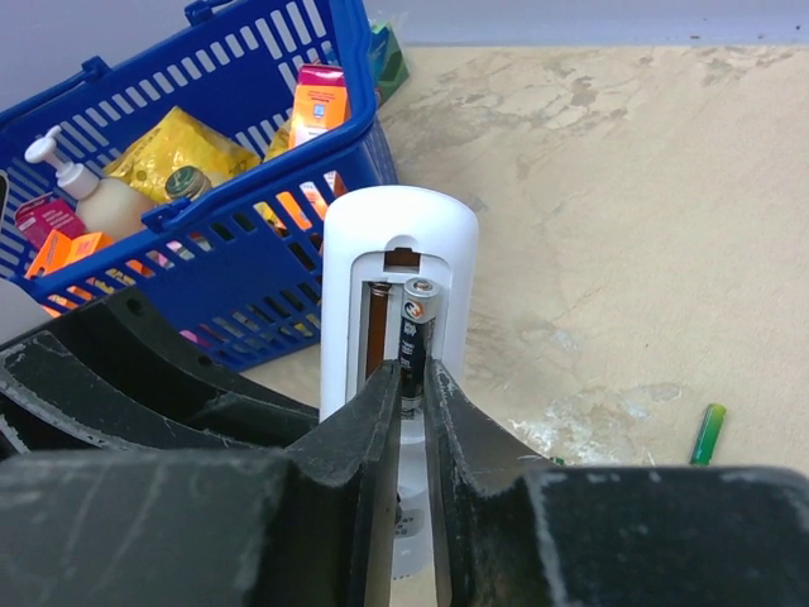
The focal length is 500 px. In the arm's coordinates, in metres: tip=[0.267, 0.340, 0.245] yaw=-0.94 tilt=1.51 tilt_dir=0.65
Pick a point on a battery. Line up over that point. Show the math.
Battery: pixel (420, 291)
Going straight down, the gripper lands at: (409, 370)
Gap right in the image ≈ 0.011 m
Gap up in the image ≈ 0.013 m
Image right, in the arm's axes = (cos(yaw), sin(yaw)) = (cos(-0.94), sin(-0.94)) = (0.590, -0.808)
Image up, in the arm's axes = (-sin(yaw), cos(yaw)) = (0.808, 0.590)
Move = gap right · image right + gap up · image up = 0.011 · (0.590, -0.808) + 0.013 · (0.808, 0.590) = (0.017, -0.001) m
Target = tip + move = (0.267, 0.340) + (0.017, -0.001) = (0.284, 0.339) m
Distance to move = √(0.017² + (-0.001)²) = 0.017 m
Lined up to begin with (within 0.02 m)? 0.017 < 0.02, so yes
